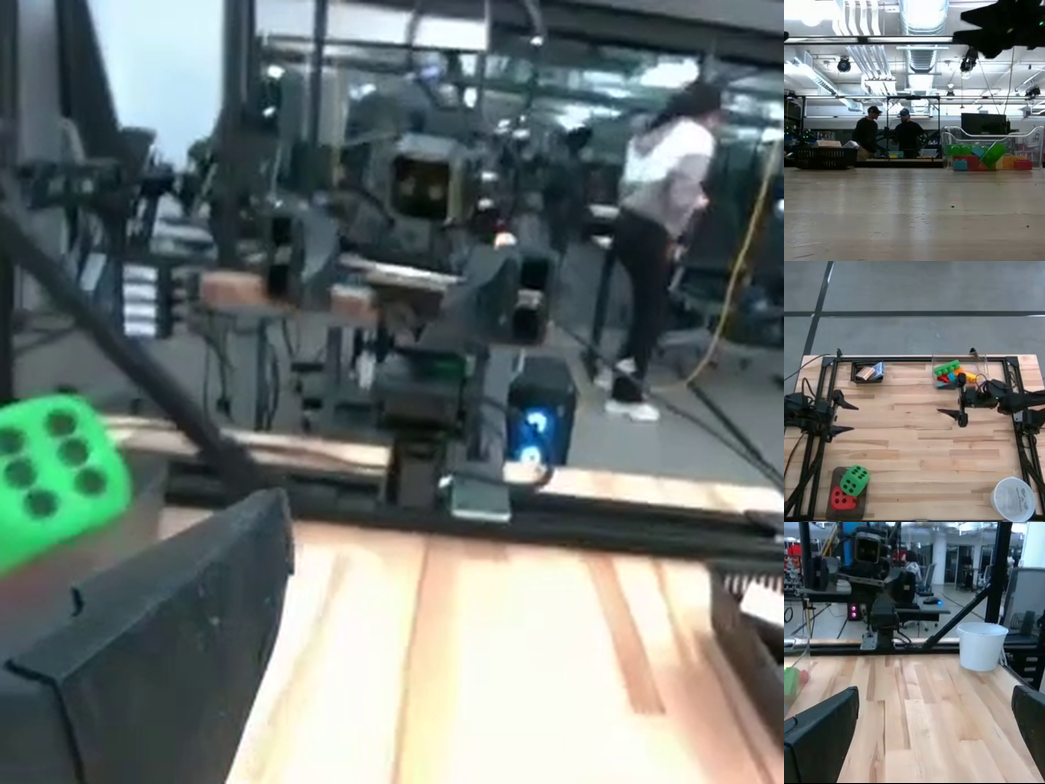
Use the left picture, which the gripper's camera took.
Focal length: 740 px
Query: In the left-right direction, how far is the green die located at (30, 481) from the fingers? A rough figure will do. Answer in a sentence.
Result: Lining my fingers up with the green die located at (30, 481) takes a sideways move of 264 mm left.
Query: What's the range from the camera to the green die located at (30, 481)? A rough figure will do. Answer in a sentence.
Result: The distance from the camera to the green die located at (30, 481) is 394 mm.
